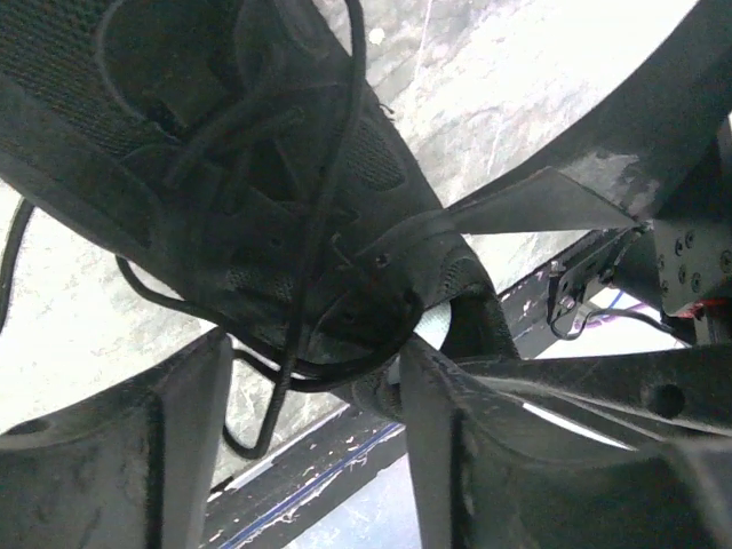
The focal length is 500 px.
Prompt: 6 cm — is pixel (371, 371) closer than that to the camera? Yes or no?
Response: No.

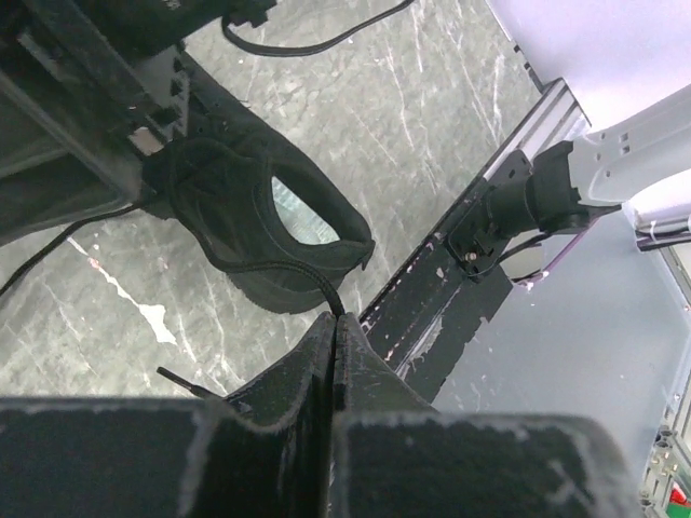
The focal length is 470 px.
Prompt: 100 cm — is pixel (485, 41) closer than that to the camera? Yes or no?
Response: Yes.

